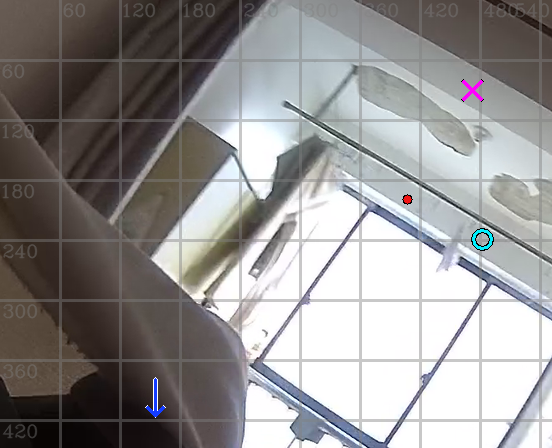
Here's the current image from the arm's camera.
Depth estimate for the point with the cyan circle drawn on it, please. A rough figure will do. Its depth is about 3.3 m.
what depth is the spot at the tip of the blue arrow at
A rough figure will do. The depth is 0.1 m.
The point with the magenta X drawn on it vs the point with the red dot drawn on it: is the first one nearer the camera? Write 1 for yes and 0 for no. 1
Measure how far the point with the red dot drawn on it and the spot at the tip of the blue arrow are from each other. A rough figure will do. Approximately 3.4 m.
